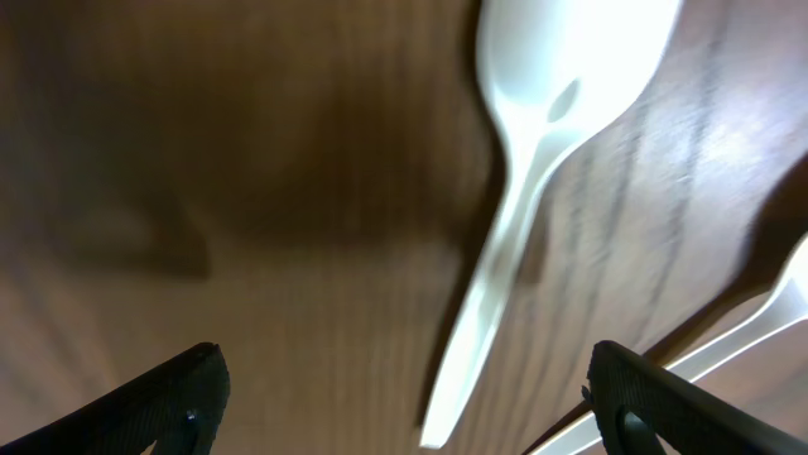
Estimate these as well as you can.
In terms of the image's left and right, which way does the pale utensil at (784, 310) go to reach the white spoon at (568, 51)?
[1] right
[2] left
2
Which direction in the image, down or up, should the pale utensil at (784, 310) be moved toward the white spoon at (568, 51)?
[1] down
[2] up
2
